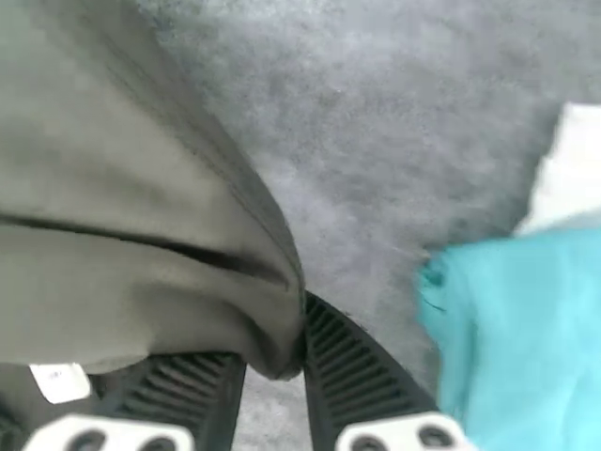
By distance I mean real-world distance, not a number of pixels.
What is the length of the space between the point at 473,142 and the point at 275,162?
0.073m

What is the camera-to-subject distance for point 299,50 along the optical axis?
0.146m

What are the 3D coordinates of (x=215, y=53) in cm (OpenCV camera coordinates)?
(-2.8, -5.8, 14.7)

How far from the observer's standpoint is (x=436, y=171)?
160 mm

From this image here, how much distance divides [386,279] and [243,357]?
3.45 inches

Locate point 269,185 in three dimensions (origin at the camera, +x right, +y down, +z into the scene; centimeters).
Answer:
(-1.0, -1.4, 16.3)

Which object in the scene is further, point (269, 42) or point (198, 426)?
point (269, 42)

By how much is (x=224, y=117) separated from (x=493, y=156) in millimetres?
99

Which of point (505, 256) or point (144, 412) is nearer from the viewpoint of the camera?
point (144, 412)

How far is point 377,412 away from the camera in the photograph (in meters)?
0.082

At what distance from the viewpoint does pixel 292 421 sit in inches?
8.05

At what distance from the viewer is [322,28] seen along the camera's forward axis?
143mm

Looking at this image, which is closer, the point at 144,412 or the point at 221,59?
the point at 144,412

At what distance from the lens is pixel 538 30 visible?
0.469ft

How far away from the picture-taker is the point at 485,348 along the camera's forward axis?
145mm

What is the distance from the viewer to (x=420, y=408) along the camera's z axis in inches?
3.20

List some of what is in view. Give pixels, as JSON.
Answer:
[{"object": "small white tag", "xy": [56, 381]}]

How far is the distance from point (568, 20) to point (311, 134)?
93mm
